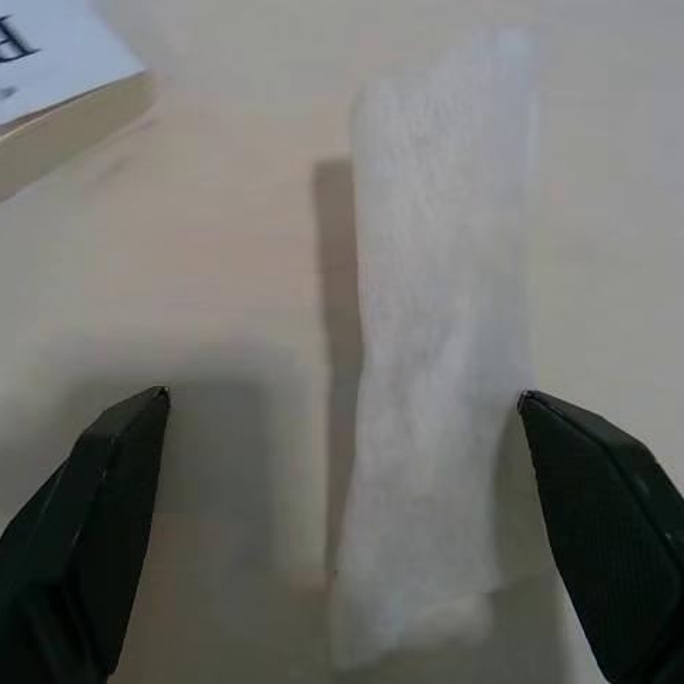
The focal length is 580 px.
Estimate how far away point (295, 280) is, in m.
0.113
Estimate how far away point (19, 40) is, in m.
0.116
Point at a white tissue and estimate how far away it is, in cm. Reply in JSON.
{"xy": [442, 523], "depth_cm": 9.5}
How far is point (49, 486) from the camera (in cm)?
7.6
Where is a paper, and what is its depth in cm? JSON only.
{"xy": [30, 56], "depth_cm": 11.2}
